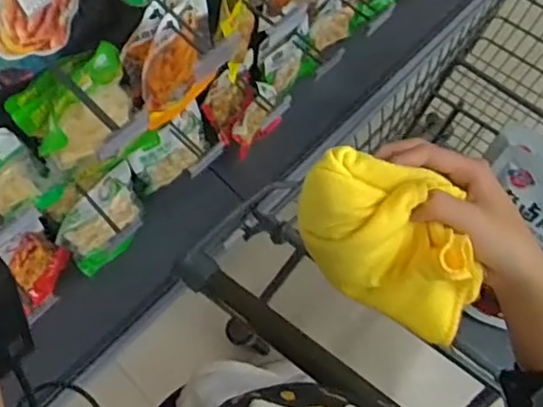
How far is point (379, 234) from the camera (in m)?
0.367
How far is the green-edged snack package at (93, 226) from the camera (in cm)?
114.0
